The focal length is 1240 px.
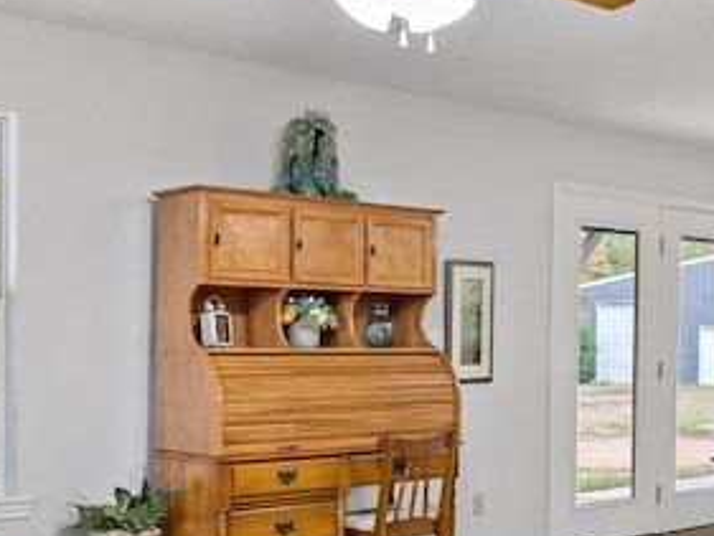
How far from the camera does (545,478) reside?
6618 mm

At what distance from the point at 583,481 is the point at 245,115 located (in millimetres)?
2879

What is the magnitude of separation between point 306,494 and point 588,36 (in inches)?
83.7

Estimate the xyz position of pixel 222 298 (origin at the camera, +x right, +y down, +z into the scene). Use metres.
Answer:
(-0.55, 0.13, 5.24)

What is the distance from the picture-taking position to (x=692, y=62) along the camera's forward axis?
5304mm

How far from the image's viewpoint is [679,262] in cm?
748

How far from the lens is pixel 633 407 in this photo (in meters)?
7.18

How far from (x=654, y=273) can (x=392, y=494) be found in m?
2.71

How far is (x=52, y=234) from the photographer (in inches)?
195

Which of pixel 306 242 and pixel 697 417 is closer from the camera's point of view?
pixel 306 242

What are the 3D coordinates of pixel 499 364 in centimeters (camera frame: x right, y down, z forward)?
(74, 50, 645)

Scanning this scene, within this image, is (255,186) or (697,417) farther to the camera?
(697,417)

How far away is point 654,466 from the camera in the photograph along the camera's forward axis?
286 inches

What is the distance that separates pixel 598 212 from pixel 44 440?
3461mm

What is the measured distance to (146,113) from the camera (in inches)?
206

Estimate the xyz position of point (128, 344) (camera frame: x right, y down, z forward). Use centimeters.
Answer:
(-92, 31, 513)

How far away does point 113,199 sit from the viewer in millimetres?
5121

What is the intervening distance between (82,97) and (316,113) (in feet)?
3.37

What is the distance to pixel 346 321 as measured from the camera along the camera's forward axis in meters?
5.49

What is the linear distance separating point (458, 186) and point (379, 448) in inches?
67.2

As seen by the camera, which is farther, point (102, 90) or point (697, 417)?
point (697, 417)
